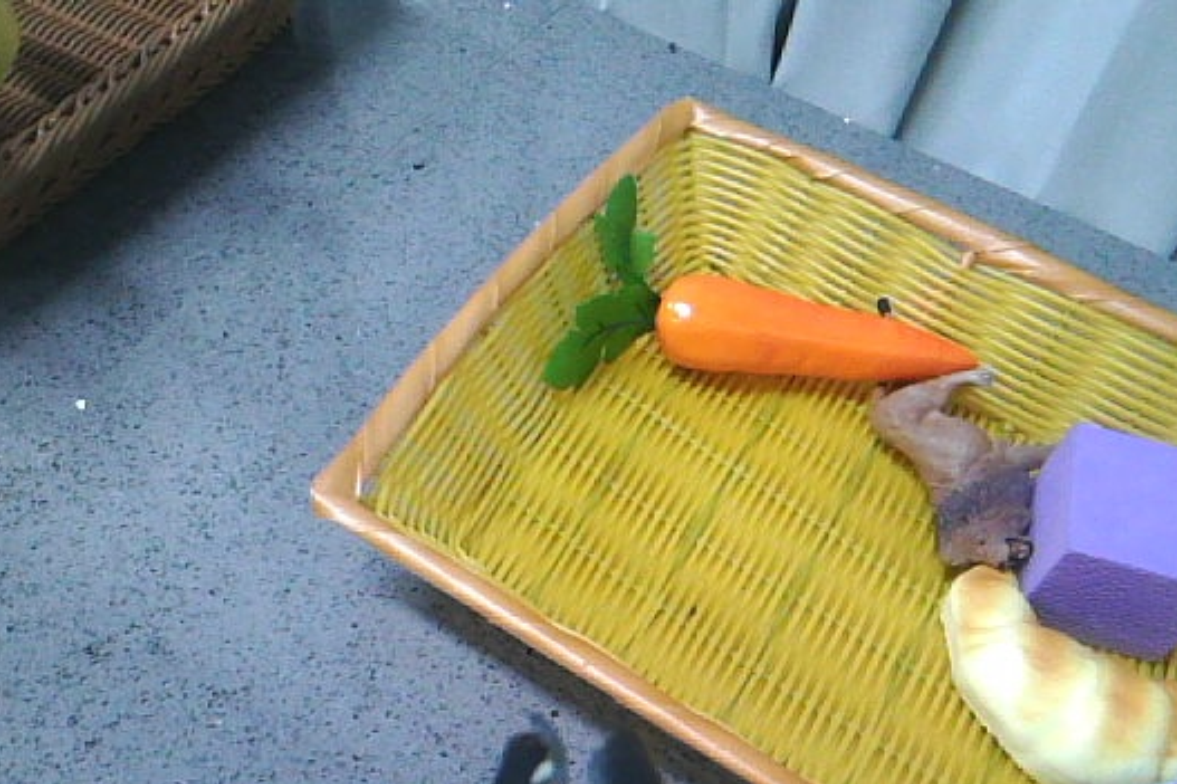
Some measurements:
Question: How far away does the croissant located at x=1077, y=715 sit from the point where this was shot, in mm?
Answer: Approximately 374mm.

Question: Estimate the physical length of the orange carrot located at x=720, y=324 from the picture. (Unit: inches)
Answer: Approximately 5.0in.

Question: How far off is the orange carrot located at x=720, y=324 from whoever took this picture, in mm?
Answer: Approximately 462mm.

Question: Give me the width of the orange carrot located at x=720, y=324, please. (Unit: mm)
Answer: Approximately 31mm.

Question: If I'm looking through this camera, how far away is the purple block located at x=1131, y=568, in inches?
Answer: Approximately 15.3in.

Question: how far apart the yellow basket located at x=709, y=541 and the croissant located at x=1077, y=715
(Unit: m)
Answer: Approximately 0.146m.

